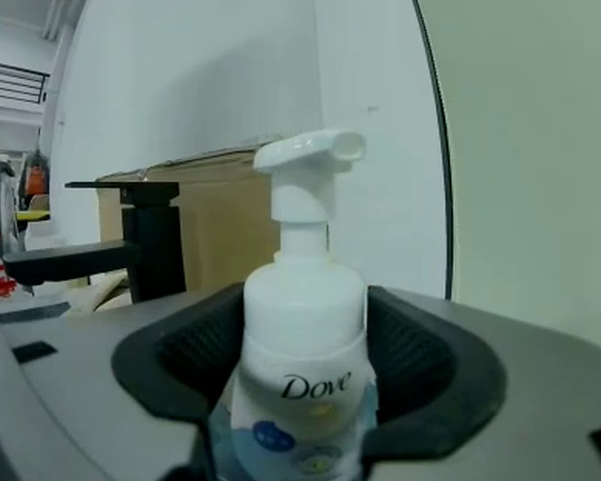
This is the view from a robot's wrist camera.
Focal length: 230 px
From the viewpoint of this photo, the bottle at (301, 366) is 8 centimeters away.
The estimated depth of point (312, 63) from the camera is 19 centimeters.
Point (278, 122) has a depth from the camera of 23 centimeters.
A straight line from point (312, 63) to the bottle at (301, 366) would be 25 centimeters long.
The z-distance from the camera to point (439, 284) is 16 centimeters.
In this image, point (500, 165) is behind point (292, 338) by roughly 13 centimeters.
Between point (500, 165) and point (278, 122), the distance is 27 centimeters.
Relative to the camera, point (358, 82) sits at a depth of 15 centimeters.
